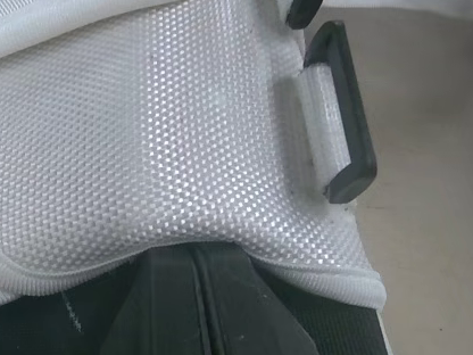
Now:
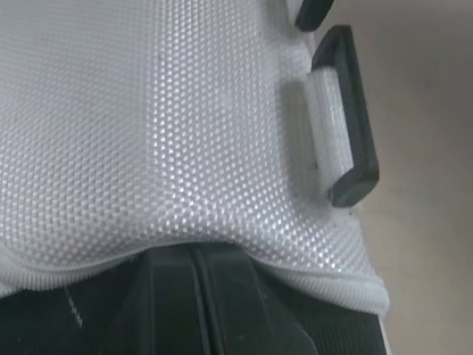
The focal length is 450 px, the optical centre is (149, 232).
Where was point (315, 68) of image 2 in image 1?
[308, 65]
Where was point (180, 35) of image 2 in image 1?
[171, 34]
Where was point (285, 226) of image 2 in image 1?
[284, 224]
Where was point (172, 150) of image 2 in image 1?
[168, 151]
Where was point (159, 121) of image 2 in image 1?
[154, 121]
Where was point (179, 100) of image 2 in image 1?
[173, 100]
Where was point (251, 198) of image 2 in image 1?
[249, 196]
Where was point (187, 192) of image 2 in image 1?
[184, 193]
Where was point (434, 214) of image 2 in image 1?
[428, 207]
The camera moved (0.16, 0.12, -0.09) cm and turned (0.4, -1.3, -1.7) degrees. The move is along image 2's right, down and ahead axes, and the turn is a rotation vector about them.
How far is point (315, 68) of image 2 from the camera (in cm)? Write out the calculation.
Match in image 1: (308, 65)
Lens distortion: small
Without the rotation = (308, 65) rotated by (-0.4, 1.3, 1.7) degrees = (324, 72)
Parallax in x = 324 - 315 = 9 px, too small to triangulate
Depth ≈ 9.6 cm
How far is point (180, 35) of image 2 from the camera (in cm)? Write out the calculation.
Match in image 1: (171, 34)
Lens distortion: small
Without the rotation = (171, 34) rotated by (-0.4, 1.3, 1.7) degrees = (187, 38)
Parallax in x = 187 - 180 = 7 px, too small to triangulate
Depth ≈ 10.7 cm
